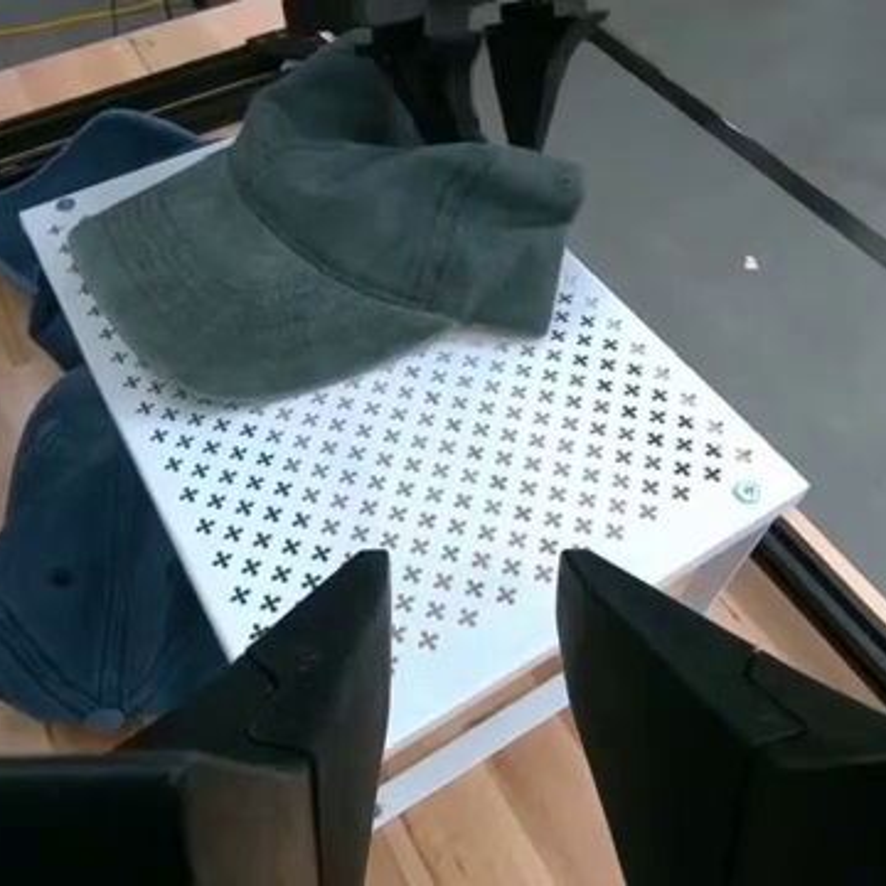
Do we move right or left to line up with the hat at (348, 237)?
left
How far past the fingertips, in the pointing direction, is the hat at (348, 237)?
~9.4 in
